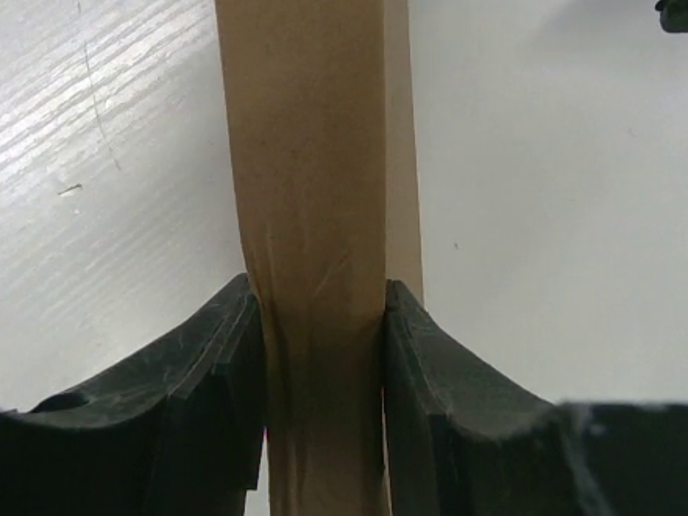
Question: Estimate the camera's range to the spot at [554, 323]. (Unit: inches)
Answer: Around 11.4 inches.

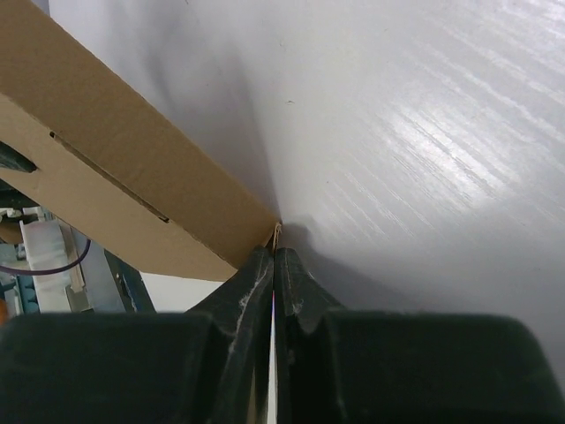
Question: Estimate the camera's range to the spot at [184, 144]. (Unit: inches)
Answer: Around 5.4 inches.

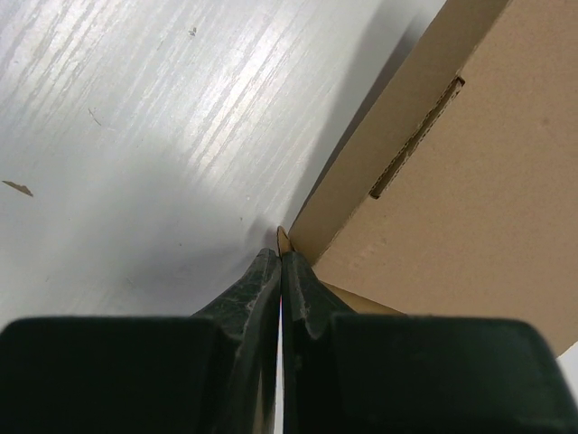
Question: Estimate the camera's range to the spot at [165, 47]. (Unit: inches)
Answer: Around 5.1 inches.

